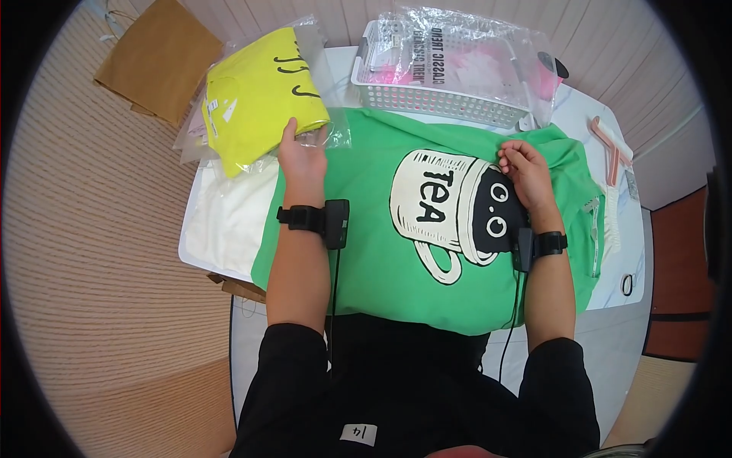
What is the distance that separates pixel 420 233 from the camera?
35.6 cm

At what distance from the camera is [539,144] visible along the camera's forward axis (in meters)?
0.322

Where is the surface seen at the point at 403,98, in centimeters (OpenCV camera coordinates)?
(7.0, -22.7, 37.2)

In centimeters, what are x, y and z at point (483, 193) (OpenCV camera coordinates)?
(19.6, -5.4, 35.0)

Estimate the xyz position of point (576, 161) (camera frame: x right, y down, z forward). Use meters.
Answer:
(0.394, -0.121, 0.290)

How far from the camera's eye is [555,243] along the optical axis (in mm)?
265

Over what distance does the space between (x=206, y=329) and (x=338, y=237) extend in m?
1.026

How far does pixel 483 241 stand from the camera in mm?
336

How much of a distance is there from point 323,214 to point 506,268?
0.292m

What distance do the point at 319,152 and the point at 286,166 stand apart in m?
0.067

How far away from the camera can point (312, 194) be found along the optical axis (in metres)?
0.332

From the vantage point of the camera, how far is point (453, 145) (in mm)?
369

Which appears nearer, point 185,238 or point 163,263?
point 185,238

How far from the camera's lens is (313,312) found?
30.3 centimetres

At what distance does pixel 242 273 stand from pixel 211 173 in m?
0.235

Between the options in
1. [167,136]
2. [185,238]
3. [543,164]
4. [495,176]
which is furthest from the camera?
[167,136]

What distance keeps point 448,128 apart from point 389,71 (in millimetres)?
187

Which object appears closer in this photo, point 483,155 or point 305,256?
point 305,256

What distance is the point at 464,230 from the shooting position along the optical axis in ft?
1.134

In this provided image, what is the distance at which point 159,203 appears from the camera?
0.616 meters

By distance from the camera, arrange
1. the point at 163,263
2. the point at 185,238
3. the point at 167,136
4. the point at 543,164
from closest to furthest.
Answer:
the point at 543,164
the point at 185,238
the point at 167,136
the point at 163,263

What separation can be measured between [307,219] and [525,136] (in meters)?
0.412

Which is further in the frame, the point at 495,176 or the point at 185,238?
the point at 185,238
